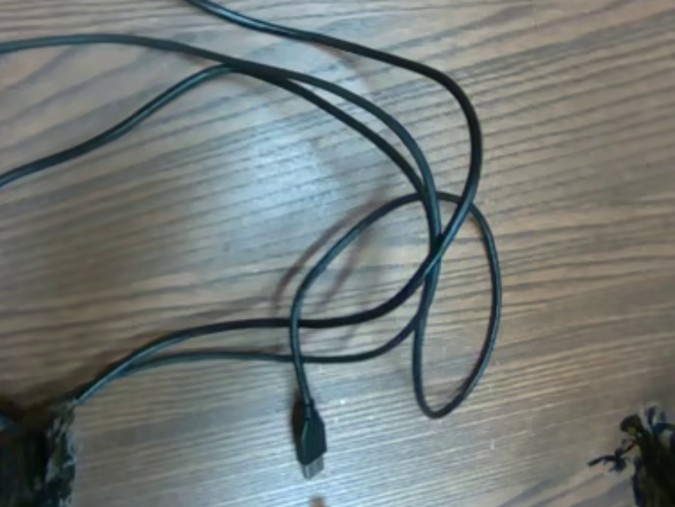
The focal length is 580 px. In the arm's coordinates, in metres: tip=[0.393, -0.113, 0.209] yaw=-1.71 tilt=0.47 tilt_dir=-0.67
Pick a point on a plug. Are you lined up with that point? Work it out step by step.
Plug: pixel (311, 447)
Spot straight below the gripper: (258, 283)
Offset right in the picture ≈ 0.027 m
Offset up in the picture ≈ -0.089 m
Picture right, in the arm's axes = (cos(yaw), sin(yaw)) = (cos(-1.71), sin(-1.71)) = (-0.139, -0.990)
Picture up, in the arm's axes = (-sin(yaw), cos(yaw)) = (0.990, -0.139)
Move = offset right × picture right + offset up × picture up = 0.027 × (-0.139, -0.990) + (-0.089) × (0.990, -0.139) = (-0.092, -0.014) m
Goal = tip + move = (0.393, -0.113) + (-0.092, -0.014) = (0.301, -0.127) m
Length of the move = √((-0.092)² + (-0.014)²) = 0.093 m
Lined up (within 0.02 m)? 0.093 ≥ 0.02, so no
